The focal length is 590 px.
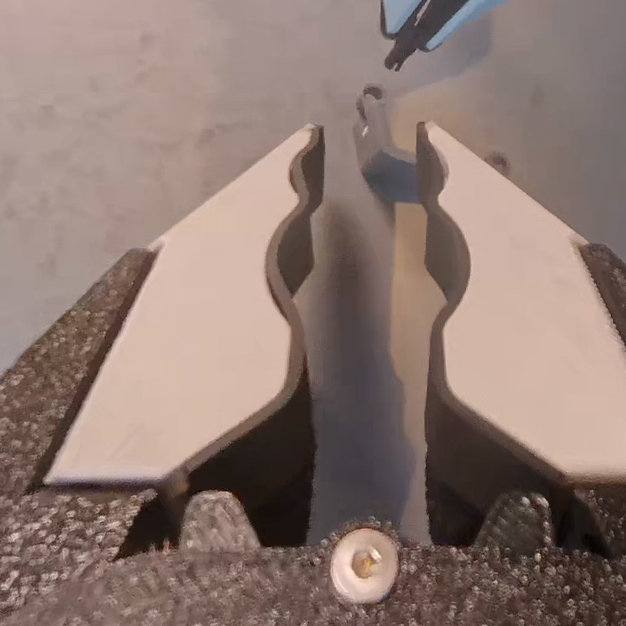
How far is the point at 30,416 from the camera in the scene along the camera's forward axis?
77 mm

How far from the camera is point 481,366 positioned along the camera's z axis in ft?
0.252

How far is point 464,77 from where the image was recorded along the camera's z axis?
6.66 inches

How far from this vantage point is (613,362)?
7.5 cm

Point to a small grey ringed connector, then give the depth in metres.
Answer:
(375, 137), 0.165 metres

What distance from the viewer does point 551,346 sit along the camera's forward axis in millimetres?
78

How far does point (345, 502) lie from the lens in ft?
0.541

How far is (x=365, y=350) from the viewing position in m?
0.165

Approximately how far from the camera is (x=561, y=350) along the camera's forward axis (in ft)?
0.253
